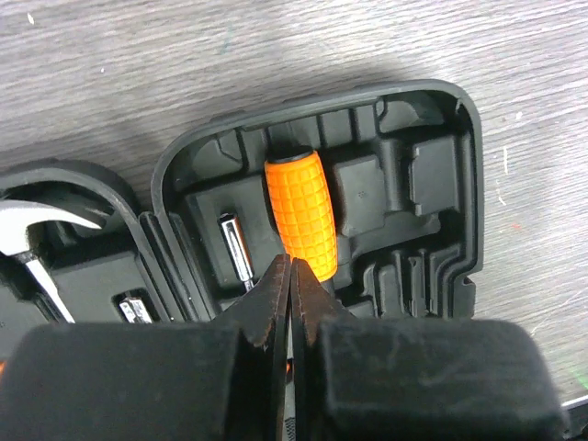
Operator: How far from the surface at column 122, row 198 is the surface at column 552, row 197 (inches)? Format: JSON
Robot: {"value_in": 9.6}
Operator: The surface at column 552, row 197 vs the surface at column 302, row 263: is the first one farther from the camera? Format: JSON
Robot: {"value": true}
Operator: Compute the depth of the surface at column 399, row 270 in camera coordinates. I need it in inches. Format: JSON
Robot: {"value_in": 7.8}
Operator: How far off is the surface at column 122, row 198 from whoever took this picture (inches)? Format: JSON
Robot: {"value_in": 5.5}
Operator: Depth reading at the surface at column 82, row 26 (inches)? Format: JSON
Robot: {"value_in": 5.5}
